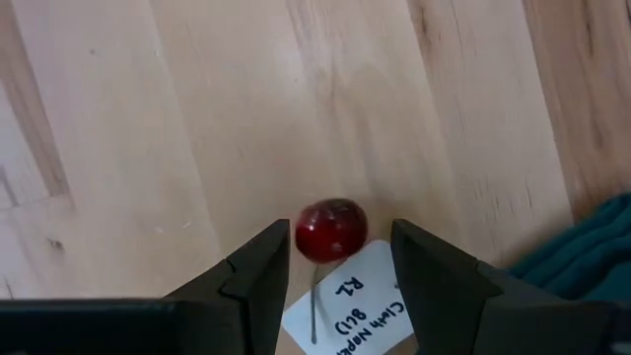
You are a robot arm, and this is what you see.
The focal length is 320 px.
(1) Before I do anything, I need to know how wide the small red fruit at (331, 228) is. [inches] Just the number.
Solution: 0.9
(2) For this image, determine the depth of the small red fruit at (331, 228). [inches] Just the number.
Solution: 3.9
